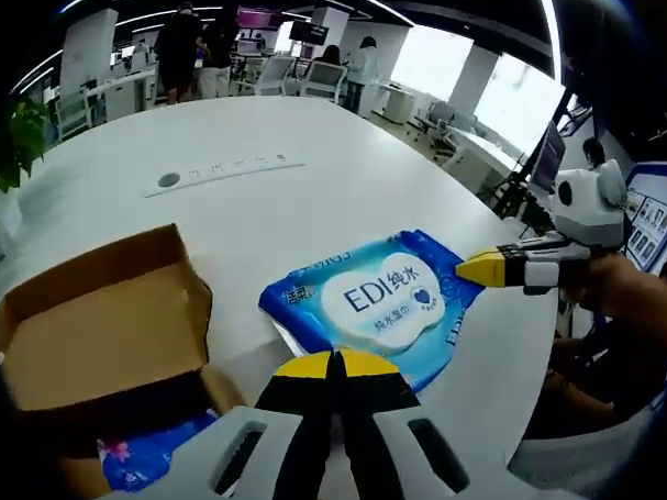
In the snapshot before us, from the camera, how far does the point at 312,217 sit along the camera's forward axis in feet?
1.040

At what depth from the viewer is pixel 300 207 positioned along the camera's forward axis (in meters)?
0.326

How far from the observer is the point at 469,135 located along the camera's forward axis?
177.9 cm

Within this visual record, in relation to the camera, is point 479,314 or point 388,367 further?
point 479,314

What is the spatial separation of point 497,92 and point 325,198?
4.934 m

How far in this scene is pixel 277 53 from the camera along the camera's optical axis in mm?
2747

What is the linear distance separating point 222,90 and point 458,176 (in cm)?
288.4

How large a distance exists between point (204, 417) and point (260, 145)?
1.530ft

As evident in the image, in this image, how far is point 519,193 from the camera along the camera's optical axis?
562mm

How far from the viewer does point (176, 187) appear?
11.40 inches

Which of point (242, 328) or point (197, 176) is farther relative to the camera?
point (197, 176)

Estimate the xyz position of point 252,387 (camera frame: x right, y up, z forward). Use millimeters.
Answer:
(-67, -112, 158)

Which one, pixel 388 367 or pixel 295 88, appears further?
pixel 295 88

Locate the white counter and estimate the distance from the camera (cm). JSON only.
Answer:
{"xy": [308, 207], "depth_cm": 32.9}

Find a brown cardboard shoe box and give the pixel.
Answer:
(99, 340)

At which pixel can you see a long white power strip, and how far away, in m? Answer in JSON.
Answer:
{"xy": [224, 173], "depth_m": 0.341}

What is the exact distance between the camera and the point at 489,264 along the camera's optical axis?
0.163 m

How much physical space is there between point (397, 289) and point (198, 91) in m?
2.871

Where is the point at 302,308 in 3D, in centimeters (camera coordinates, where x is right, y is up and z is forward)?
(-1.9, -3.5, 13.7)

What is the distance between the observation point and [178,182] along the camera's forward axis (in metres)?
0.298
